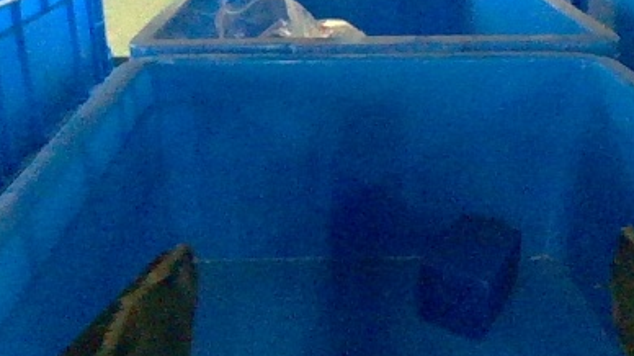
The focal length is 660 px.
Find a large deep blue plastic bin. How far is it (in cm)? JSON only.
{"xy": [500, 20], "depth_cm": 72.2}
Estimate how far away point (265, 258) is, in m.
0.48
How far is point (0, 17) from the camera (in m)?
0.60
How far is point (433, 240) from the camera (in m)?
0.48
